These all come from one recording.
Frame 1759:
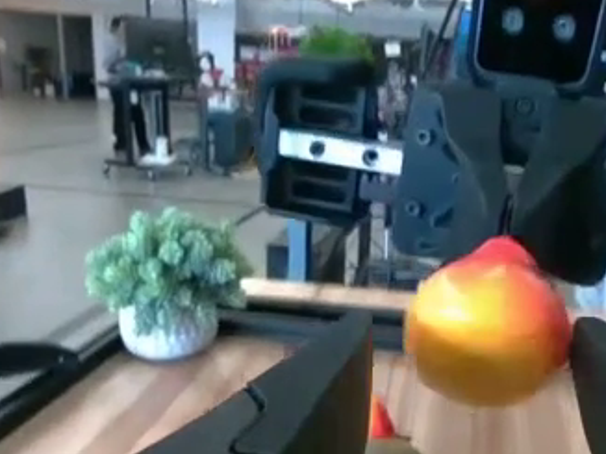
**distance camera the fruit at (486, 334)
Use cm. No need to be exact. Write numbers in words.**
eleven centimetres

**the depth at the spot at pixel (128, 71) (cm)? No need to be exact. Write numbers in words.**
five hundred fifty centimetres

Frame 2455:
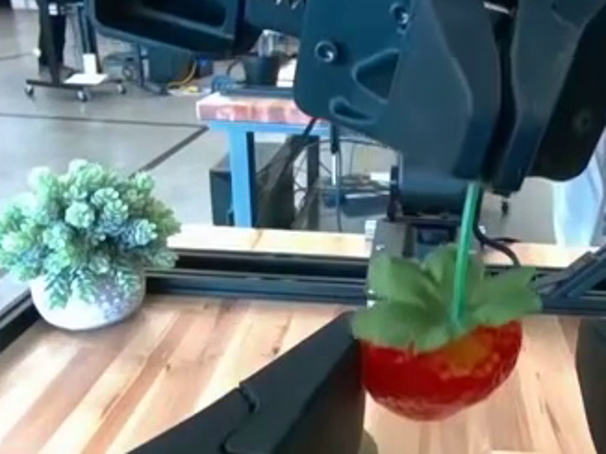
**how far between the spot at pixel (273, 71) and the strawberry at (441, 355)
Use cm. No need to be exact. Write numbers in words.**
one hundred ninety centimetres

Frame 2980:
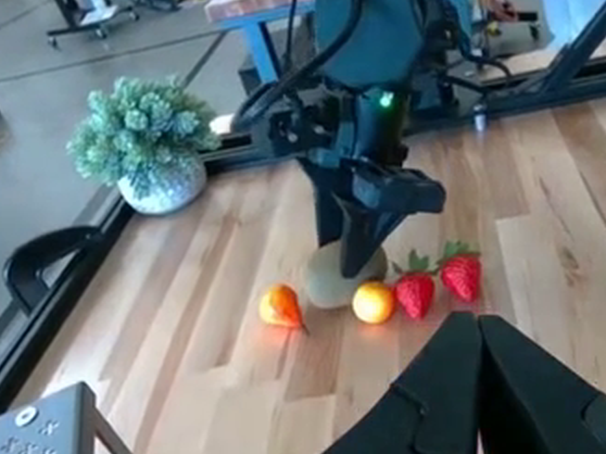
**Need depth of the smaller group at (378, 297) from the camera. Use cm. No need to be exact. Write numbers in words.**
forty-five centimetres

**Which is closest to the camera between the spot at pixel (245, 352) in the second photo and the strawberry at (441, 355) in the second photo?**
the strawberry at (441, 355) in the second photo

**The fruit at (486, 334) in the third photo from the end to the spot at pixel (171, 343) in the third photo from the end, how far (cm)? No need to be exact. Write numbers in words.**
fifty-five centimetres

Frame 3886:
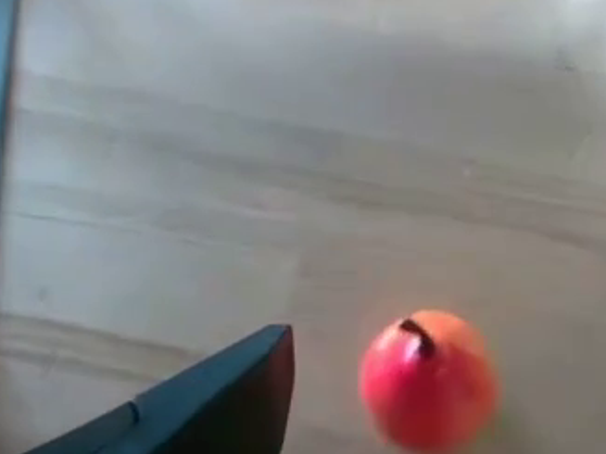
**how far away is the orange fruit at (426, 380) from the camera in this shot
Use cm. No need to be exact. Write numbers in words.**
twelve centimetres

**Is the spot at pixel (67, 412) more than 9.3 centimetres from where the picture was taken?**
yes

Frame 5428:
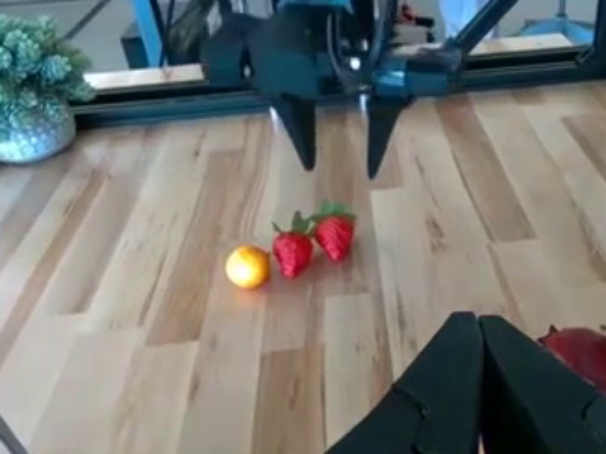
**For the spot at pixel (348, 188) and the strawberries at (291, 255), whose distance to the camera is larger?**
the spot at pixel (348, 188)

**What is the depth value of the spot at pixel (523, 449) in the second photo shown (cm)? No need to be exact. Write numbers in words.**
forty-two centimetres

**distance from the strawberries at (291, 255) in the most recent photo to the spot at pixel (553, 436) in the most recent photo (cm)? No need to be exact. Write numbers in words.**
forty-two centimetres

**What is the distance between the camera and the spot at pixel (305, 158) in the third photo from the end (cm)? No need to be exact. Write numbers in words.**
forty-six centimetres

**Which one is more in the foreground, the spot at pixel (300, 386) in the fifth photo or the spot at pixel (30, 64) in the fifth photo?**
the spot at pixel (300, 386) in the fifth photo

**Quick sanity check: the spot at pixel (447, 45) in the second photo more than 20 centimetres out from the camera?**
no

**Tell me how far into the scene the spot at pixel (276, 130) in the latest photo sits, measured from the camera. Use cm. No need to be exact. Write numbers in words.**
seventy-one centimetres

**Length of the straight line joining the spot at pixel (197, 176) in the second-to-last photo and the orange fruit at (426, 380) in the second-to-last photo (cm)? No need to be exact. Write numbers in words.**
ten centimetres

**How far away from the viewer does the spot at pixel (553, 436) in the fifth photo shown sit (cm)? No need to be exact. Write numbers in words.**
six centimetres

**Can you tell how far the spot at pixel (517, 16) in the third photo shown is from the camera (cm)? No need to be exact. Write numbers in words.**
three hundred eleven centimetres

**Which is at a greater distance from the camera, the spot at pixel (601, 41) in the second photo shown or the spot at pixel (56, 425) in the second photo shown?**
the spot at pixel (56, 425) in the second photo shown

